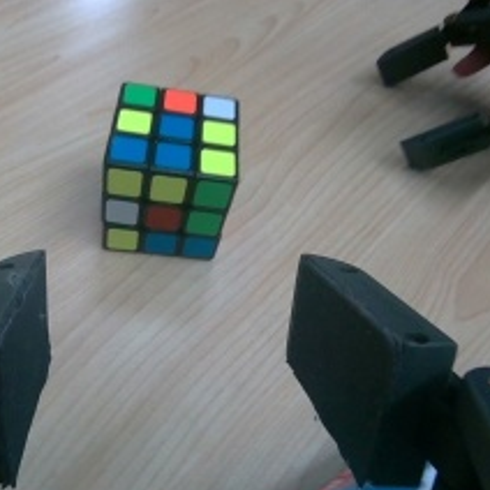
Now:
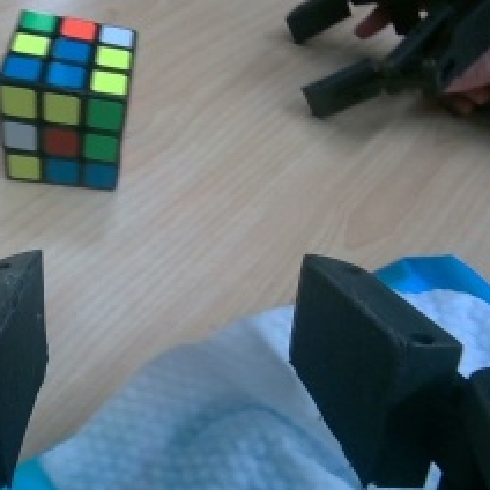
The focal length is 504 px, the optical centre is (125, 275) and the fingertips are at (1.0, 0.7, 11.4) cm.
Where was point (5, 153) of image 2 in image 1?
[105, 227]
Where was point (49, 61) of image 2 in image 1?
[155, 139]
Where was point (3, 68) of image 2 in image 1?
[109, 149]
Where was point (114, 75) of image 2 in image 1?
[221, 153]
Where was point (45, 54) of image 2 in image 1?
[149, 131]
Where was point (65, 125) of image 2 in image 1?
[170, 204]
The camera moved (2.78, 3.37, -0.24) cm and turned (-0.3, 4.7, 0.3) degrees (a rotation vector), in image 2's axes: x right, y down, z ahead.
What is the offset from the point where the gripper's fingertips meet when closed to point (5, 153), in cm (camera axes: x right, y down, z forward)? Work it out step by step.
In image 1: (105, 227)
Lens distortion: small
Without the rotation = (105, 227) rotated by (0.3, -4.7, -0.3) degrees = (63, 224)
Disparity in y = 224 - 153 = 71 px
Pixels from centre = 224 - 275 = -51 px
Depth = (focal length · move down - pixels from centre · move ahead) / disparity = (504 · 3.37 - (-51) · (-0.24)) / 71 = (1698.48 - 12.24) / 71 = 1686.24 / 71 = 23.7 cm
Right of the camera = (x - centre x) · depth / focal length = (5 - 125) · 23.7 / 504 = -5.6 cm
Down from the camera = (y - centre y) · depth / focal length = (153 - 275) · 23.7 / 504 = -5.7 cm
From the fingertips = (right, down, depth) - fingertips = (-5.6, -5.7, 23.7) - (1.0, 0.7, 11.4) = (-6.6, -6.4, 12.3) cm
Would the fingertips close on that exact spot? no
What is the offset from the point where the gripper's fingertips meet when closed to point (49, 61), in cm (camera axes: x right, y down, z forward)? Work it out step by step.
In image 1: (155, 139)
Lens distortion: small
Without the rotation = (155, 139) rotated by (0.3, -4.7, -0.3) degrees = (113, 136)
Disparity in y = 136 - 61 = 75 px
Pixels from centre = 136 - 275 = -139 px
Depth = (focal length · move down - pixels from centre · move ahead) / disparity = (504 · 3.37 - (-139) · (-0.24)) / 75 = (1698.48 - 33.36) / 75 = 1665.12 / 75 = 22.2 cm
Right of the camera = (x - centre x) · depth / focal length = (49 - 125) · 22.2 / 504 = -3.3 cm
Down from the camera = (y - centre y) · depth / focal length = (61 - 275) · 22.2 / 504 = -9.4 cm
From the fingertips = (right, down, depth) - fingertips = (-3.3, -9.4, 22.2) - (1.0, 0.7, 11.4) = (-4.3, -10.1, 10.8) cm
Would the fingertips close on that exact spot? no
